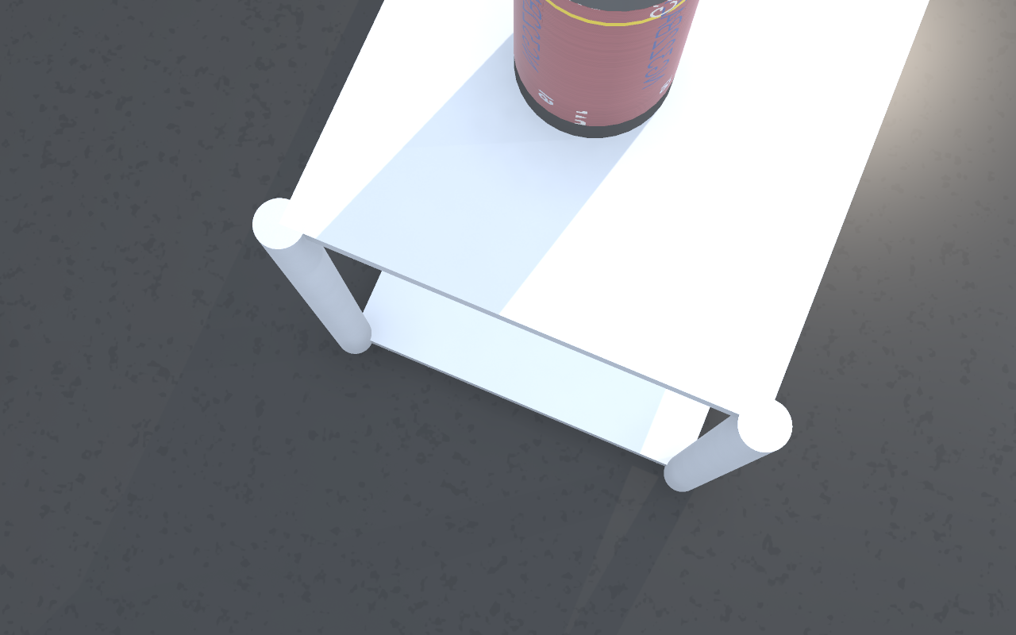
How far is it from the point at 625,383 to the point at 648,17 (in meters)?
0.373

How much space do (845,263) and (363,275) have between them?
29.5cm

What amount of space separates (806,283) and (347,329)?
281 millimetres

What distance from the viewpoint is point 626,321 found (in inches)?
20.55

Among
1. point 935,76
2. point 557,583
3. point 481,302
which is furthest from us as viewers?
point 935,76

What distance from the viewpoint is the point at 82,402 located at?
779 millimetres

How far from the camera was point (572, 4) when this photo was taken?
1.369 feet

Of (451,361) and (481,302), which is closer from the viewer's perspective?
(481,302)

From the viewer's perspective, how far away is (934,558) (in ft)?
2.488

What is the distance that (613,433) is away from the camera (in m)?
0.763

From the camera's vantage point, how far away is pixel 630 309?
0.523m

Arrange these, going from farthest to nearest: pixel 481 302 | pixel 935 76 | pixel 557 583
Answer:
pixel 935 76 → pixel 557 583 → pixel 481 302

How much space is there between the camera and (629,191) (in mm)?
532

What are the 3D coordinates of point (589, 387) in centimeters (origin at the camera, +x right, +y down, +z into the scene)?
(4.8, 4.2, 76.9)

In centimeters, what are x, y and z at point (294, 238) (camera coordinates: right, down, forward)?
(-8.7, -3.2, 52.9)

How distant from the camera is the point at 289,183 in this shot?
80.4 centimetres

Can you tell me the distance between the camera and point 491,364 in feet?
2.532

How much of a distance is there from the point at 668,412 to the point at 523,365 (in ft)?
0.297

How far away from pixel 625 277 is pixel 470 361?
0.260 metres

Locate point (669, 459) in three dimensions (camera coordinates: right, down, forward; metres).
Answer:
(0.095, 0.084, 0.760)

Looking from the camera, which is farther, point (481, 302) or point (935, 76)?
point (935, 76)

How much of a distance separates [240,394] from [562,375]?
19.4cm
